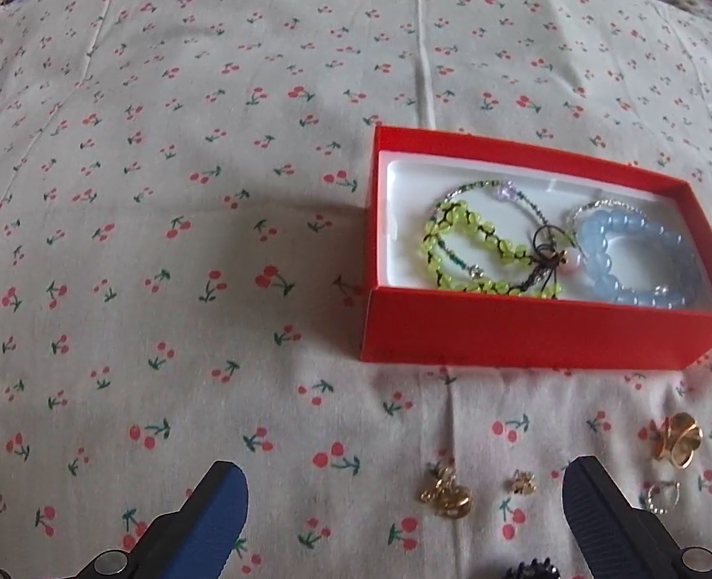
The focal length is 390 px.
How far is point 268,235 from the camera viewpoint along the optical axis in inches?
9.33

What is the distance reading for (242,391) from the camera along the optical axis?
19.4cm

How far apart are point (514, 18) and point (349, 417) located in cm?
37.6

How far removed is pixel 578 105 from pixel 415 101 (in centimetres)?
12.4

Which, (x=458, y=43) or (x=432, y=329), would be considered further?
(x=458, y=43)

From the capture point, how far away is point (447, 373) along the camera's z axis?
8.01 inches

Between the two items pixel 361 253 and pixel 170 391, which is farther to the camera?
pixel 361 253

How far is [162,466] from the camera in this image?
176 mm

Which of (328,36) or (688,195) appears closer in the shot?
(688,195)

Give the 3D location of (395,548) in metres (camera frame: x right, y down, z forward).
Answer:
(0.013, 0.100, 0.163)

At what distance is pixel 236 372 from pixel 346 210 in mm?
107

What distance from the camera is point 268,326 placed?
0.689 feet

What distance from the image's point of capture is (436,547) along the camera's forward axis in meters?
0.163

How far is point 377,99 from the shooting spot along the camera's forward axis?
0.302m

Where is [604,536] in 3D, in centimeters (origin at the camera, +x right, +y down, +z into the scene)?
(5.0, 5.0, 7.7)

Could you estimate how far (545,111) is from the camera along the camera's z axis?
0.989 ft

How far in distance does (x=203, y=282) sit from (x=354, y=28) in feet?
0.866

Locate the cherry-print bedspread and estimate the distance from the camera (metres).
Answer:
[153, 189], 0.258 metres
